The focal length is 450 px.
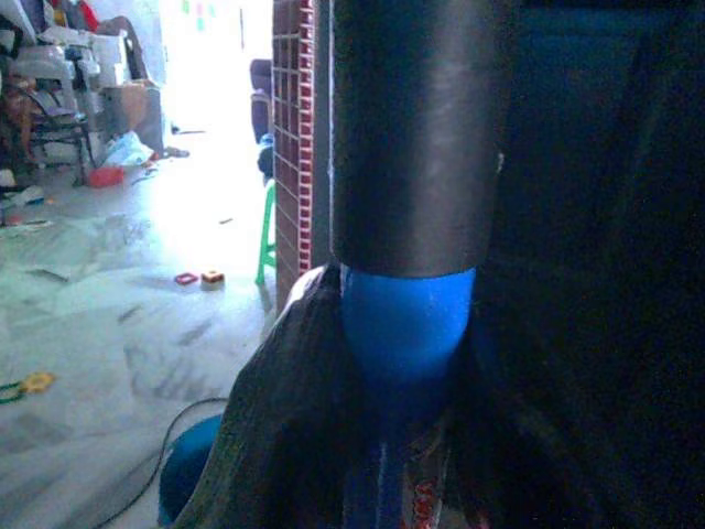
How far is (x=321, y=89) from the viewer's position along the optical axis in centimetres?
61.9

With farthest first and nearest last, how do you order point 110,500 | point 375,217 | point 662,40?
point 110,500
point 662,40
point 375,217

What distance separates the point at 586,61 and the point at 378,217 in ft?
1.972

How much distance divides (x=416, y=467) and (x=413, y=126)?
5.8 cm

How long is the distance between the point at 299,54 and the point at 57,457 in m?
0.972

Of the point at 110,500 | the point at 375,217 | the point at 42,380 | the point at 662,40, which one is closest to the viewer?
the point at 375,217

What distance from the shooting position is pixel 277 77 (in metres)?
0.732

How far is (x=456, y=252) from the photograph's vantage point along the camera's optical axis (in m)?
0.062

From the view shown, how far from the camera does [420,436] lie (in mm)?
75

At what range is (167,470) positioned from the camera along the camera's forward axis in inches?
27.71

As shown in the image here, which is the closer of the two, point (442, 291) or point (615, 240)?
point (442, 291)

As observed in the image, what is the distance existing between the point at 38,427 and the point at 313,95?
3.295 feet

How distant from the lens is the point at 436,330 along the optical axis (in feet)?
0.214

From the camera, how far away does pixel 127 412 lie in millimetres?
1085

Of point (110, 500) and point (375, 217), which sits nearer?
point (375, 217)

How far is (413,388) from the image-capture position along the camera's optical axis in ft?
0.229

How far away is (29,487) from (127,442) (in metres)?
0.183

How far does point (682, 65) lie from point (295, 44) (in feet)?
1.583

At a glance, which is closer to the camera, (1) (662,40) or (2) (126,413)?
(1) (662,40)

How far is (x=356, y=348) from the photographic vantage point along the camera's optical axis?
0.070 metres

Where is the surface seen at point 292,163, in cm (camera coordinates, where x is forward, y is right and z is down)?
(71.7, -9.9, -15.2)

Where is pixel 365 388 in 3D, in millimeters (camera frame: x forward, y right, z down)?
(72, 2, 21)

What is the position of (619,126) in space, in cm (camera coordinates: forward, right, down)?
(54.5, 32.4, -16.1)
